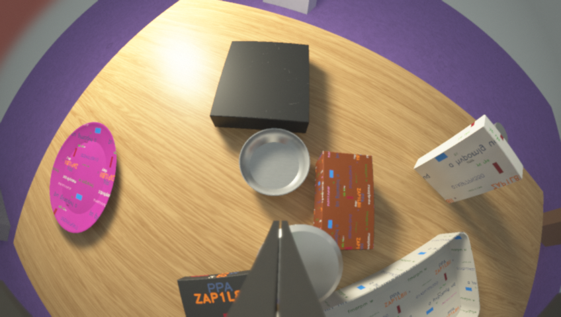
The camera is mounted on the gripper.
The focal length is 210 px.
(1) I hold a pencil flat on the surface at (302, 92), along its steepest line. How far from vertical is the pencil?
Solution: 90°.
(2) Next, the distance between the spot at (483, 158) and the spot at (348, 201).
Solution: 6.7 inches.
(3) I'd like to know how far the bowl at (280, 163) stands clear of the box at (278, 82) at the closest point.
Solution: 0.3 inches.
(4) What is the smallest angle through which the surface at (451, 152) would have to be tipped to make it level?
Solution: 90°.
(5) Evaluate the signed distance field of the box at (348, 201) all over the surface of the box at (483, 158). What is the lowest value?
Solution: 3.7 inches.
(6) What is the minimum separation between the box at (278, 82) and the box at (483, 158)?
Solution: 6.7 inches.
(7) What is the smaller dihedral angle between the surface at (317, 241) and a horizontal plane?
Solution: 0°.
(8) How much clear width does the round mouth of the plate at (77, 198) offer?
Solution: 7.5 inches.
